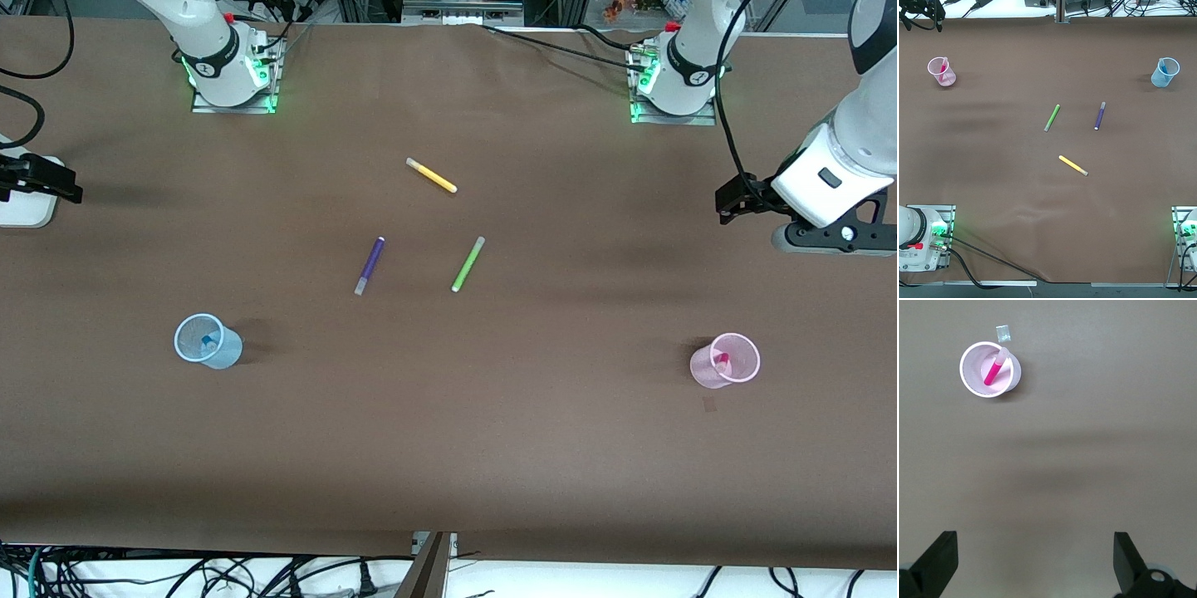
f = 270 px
<question>relative position of the pink cup @ (972, 383) wrt fingertips in gripper coords
[cm] No need to be exact.</question>
<answer>13cm to the left / 13cm up / 32cm forward.</answer>
